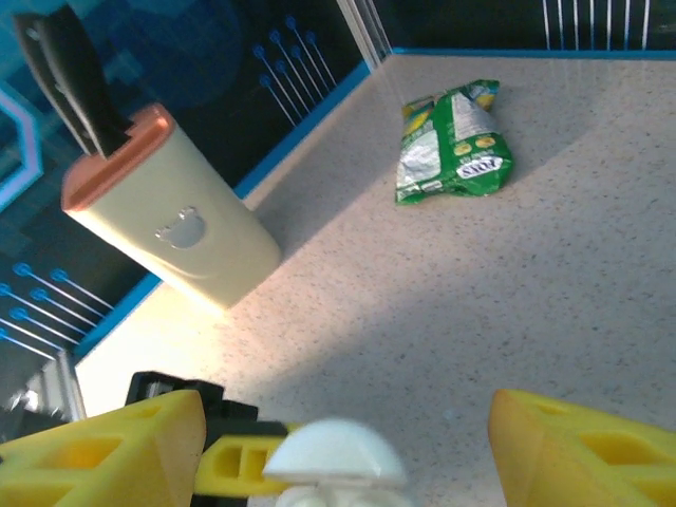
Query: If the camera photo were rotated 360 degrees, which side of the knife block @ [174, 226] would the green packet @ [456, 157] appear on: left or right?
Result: right
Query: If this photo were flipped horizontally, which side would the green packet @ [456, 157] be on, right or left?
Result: left
